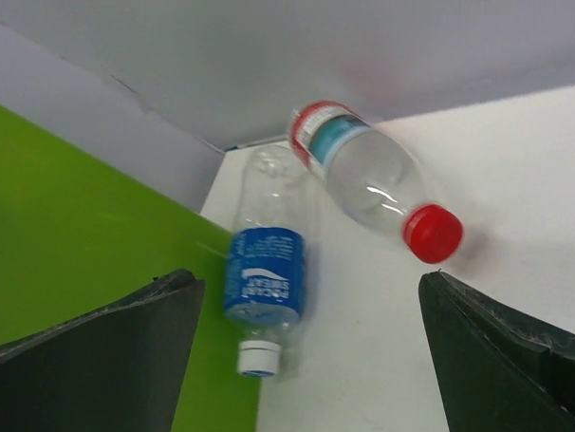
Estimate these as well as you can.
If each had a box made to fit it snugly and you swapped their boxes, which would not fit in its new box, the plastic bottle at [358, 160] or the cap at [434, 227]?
The plastic bottle

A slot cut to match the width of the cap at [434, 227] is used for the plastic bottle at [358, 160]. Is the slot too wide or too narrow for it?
Too narrow

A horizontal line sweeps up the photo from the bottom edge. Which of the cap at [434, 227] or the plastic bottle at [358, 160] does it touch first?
The cap

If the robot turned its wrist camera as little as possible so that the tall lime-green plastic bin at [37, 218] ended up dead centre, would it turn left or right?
Left

